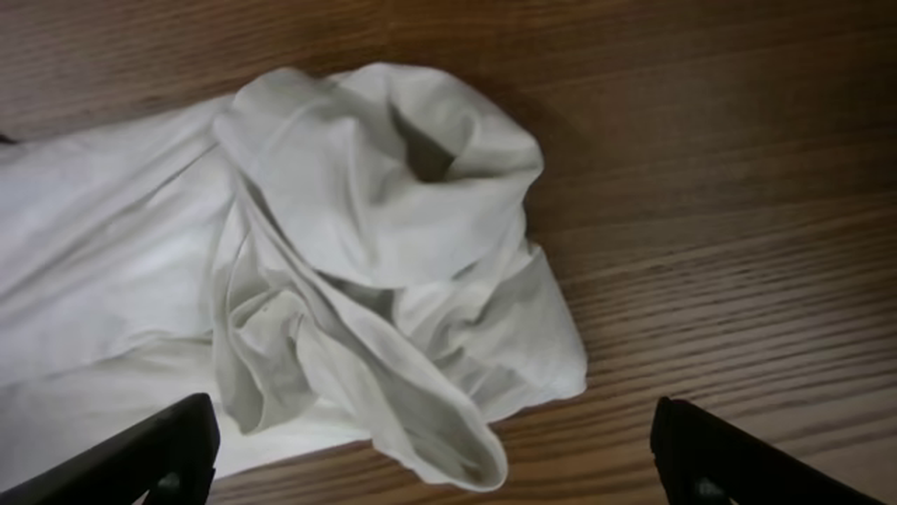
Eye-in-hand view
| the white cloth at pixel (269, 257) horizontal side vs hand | Left. |
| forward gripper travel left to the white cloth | 9.4 cm. |
